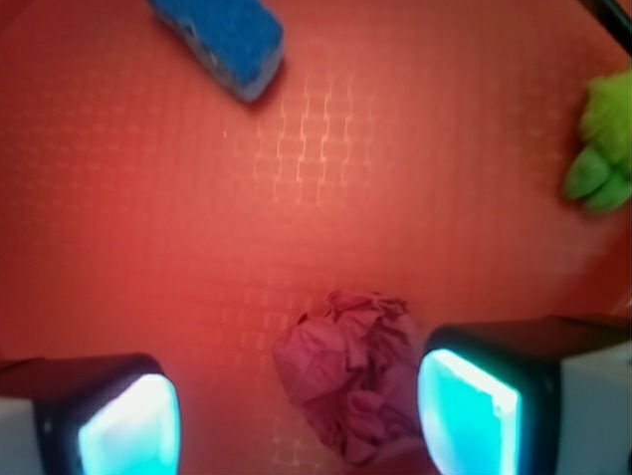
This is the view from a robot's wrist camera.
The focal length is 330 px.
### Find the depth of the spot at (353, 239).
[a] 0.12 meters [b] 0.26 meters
a

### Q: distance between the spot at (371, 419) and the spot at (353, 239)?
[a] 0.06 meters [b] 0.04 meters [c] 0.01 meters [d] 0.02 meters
a

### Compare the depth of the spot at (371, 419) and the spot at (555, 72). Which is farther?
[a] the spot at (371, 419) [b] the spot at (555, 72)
b

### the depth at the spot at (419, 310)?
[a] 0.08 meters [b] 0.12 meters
b

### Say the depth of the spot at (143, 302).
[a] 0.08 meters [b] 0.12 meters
b

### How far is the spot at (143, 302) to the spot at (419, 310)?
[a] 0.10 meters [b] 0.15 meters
a

